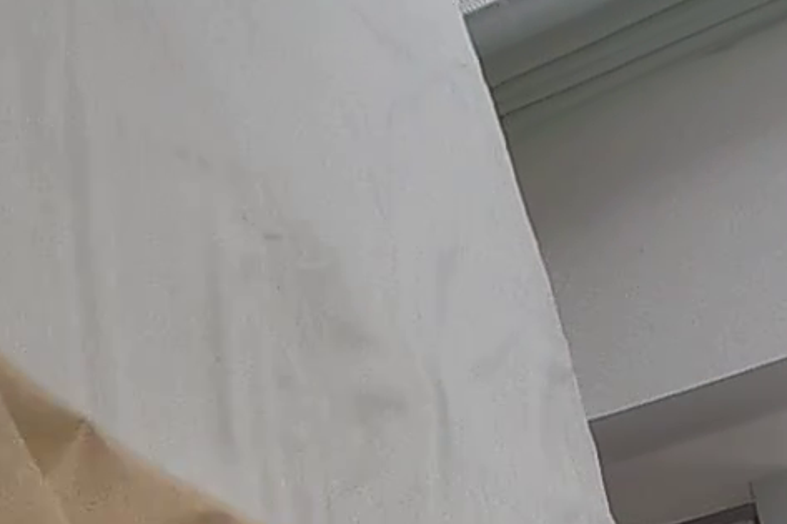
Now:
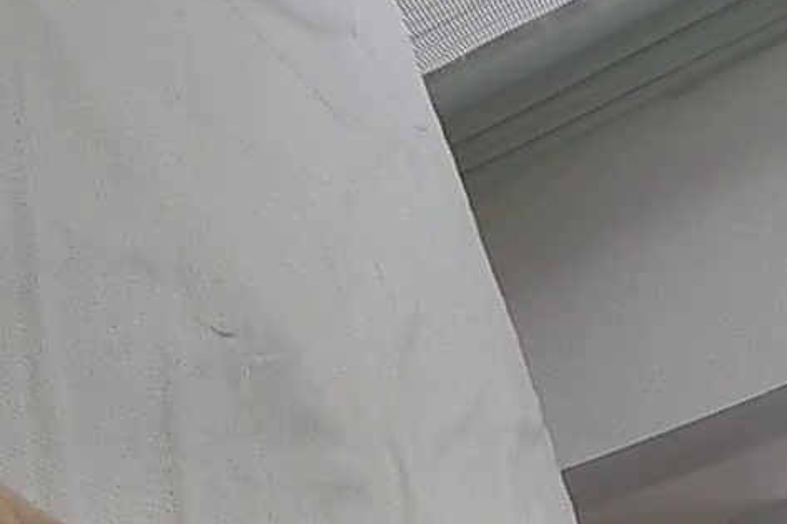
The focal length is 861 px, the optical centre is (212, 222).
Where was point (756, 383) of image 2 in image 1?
[779, 346]
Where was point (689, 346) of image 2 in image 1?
[714, 306]
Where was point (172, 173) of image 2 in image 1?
[219, 76]
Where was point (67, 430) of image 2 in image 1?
[113, 314]
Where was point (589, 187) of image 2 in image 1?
[621, 141]
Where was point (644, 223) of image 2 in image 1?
[674, 180]
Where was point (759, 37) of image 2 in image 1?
out of view
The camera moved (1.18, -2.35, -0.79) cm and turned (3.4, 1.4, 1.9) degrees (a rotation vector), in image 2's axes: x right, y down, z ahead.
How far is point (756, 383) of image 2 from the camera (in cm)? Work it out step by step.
In image 1: (779, 346)
Lens distortion: too large to triangulate
Depth ≈ 173.2 cm
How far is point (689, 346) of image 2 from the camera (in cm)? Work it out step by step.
In image 1: (714, 306)
Lens distortion: too large to triangulate
Depth ≈ 182.4 cm
